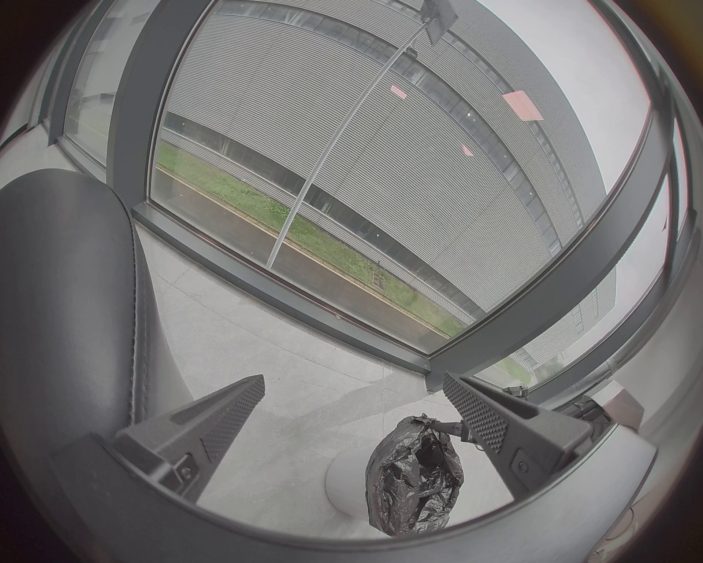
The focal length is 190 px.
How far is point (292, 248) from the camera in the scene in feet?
1.85

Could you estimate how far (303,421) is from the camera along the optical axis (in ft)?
1.40

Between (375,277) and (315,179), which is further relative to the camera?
(375,277)

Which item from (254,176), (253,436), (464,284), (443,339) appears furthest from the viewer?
(443,339)

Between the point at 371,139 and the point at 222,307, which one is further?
the point at 222,307

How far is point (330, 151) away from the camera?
1.292ft

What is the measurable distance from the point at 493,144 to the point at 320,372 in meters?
0.80

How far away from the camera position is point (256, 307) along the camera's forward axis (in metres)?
0.57

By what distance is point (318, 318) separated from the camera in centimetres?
64.0

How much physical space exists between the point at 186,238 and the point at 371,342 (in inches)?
30.04

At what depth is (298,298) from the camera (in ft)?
2.10

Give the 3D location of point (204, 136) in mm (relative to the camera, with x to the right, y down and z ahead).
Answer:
(-405, -404, 358)

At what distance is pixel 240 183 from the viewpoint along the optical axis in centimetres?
44.5

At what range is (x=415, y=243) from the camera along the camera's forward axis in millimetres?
521

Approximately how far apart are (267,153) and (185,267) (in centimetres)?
43.6

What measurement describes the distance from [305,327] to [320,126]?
59.2 cm

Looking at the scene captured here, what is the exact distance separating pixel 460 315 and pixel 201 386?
0.86m

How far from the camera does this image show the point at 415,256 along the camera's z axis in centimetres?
54.8

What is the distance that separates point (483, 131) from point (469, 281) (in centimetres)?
45.2

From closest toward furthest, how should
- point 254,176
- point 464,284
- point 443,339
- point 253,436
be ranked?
point 253,436 → point 254,176 → point 464,284 → point 443,339

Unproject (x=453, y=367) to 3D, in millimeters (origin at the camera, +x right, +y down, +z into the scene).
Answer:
(434, 357, 702)

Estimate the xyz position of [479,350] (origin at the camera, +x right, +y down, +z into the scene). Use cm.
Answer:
(50.8, 26.7, 63.9)

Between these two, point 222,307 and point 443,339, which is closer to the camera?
point 222,307
